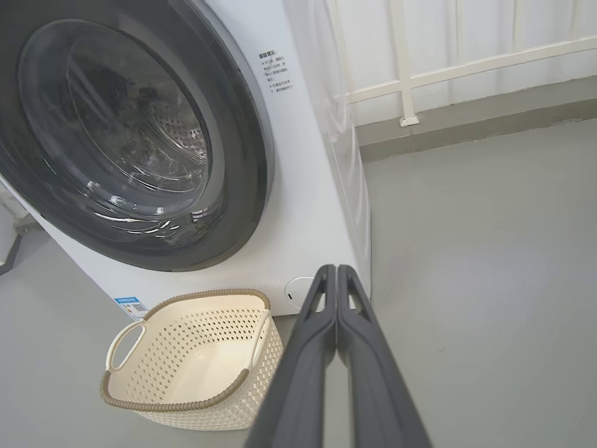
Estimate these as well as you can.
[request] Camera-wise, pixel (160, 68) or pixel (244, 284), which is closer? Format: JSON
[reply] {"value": "pixel (160, 68)"}
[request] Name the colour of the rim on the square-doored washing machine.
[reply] The door is round; its rim is dark grey.
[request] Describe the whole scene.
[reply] A white front-loading washing machine stands on a smooth grey floor, with a cream perforated basket with a brown rim in front of it. A white railing runs along a low ledge in the background. Dark gripper fingers reach in from the bottom of the view.
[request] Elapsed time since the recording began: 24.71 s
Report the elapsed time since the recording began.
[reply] The elapsed time is 24.71 s.
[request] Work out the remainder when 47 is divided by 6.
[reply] The remainder is 5.
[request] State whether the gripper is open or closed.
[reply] Closed.
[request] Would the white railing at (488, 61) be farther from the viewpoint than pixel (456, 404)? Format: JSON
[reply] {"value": true}
